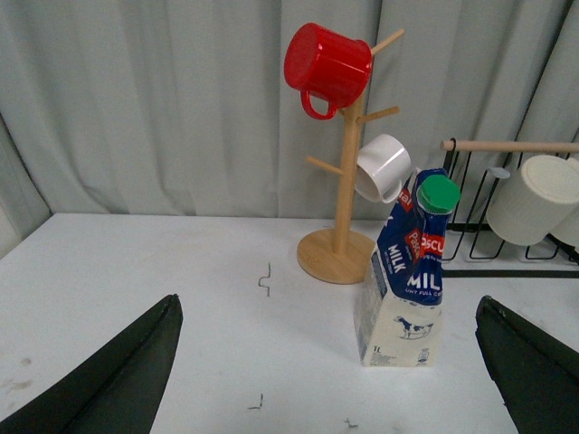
breadth of the cup at 327,63 (centimetres) = 9
the green cap span across (centimetres) = 3
deeper of the white mug at 534,201 and the wooden mug tree = wooden mug tree
the cup at 327,63 distance from lens (centimetres) = 35
